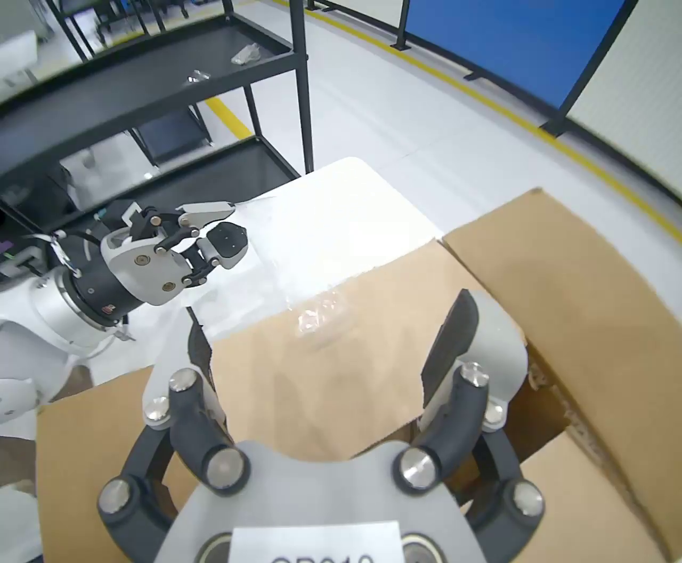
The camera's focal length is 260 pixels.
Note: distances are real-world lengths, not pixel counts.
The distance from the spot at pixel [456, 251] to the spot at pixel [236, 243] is 0.225 meters.
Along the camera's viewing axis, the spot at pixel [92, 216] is 0.677 meters out.
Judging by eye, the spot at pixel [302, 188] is 0.526 meters from the camera.
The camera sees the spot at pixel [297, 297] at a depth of 0.408 meters.
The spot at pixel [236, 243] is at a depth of 0.276 meters.
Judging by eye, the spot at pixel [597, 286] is 0.215 meters from the camera.
